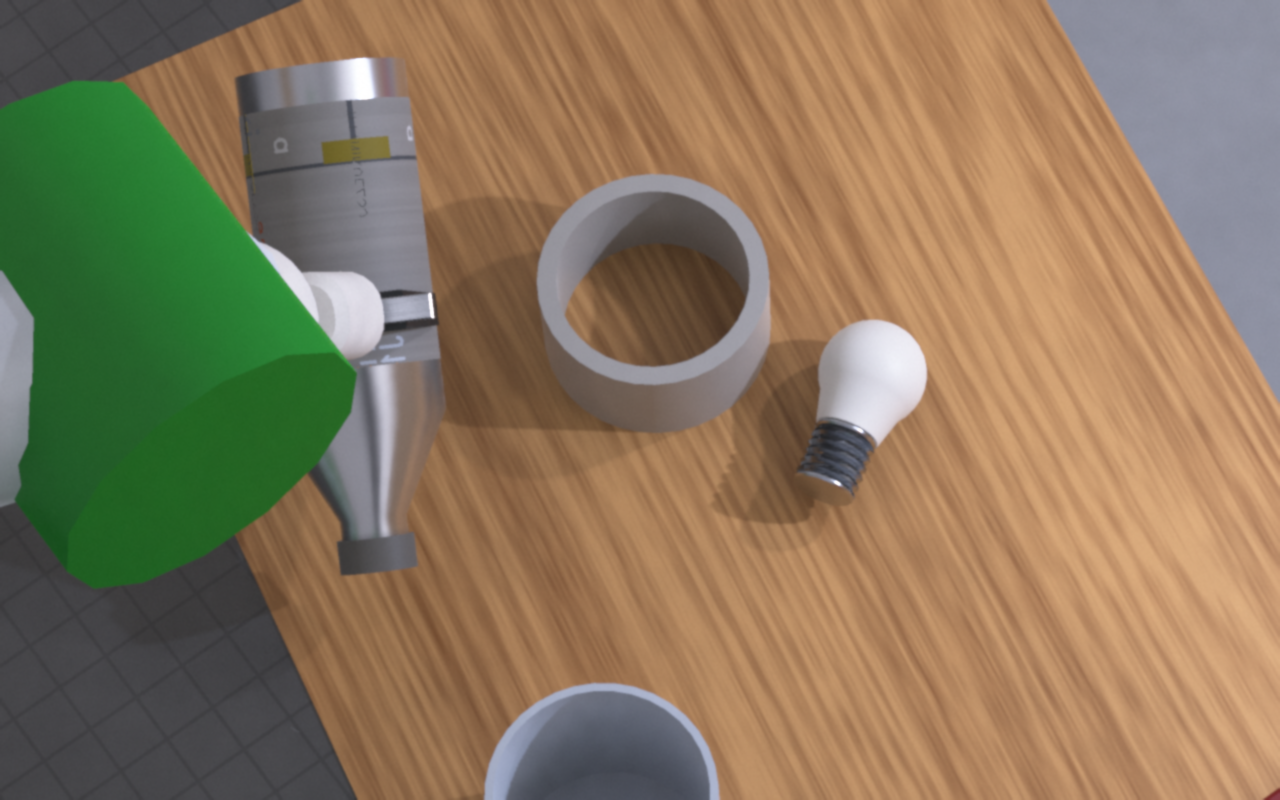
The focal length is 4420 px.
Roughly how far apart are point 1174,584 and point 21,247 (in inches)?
21.85

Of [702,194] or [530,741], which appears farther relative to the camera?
[702,194]

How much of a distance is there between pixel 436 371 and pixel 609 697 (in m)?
0.152

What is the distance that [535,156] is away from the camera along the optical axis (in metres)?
1.809

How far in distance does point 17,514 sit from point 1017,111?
437mm

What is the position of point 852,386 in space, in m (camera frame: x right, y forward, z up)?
(0.083, 1.722, 0.005)

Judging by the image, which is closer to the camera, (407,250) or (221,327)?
(221,327)

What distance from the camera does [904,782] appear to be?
169.6cm

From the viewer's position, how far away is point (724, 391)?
5.717ft

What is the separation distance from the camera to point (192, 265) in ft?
4.459

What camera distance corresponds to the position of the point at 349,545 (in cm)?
168.4

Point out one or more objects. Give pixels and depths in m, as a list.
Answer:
- bottle [369, 227]: 1.664 m

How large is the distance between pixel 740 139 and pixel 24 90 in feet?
0.978

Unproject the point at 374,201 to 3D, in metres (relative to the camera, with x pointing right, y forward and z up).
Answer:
(-0.100, 1.666, 0.075)

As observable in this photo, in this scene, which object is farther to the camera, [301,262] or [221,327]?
[301,262]

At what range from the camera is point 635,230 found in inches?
69.98

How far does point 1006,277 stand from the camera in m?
1.779

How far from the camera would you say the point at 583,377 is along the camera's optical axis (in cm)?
173.1
